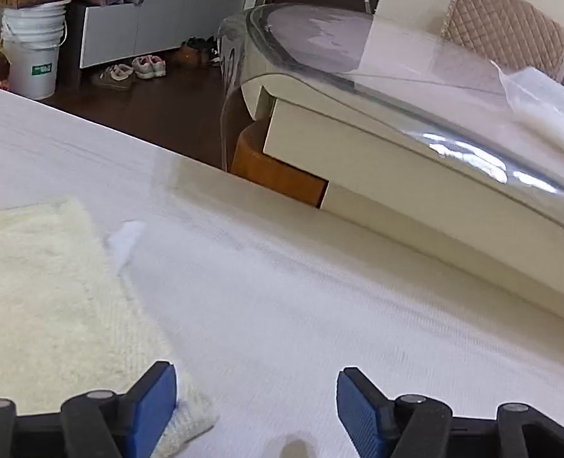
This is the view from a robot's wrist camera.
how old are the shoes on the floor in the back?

can't tell from the photo

What is the distance between the camera and the point near (x=126, y=237)?

About 9.8 inches.

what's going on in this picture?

a gripper is over a whitish surface with a cream cloth on it, next to a piece of furniture with a clear plastic cover, and there are shoes and a bucket on the dark floor behind.

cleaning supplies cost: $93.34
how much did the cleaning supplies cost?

$93.34

Let me know the depth of the point near (x=506, y=23).

The depth is 52.1 inches.

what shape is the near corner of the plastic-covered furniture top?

it's rounded.

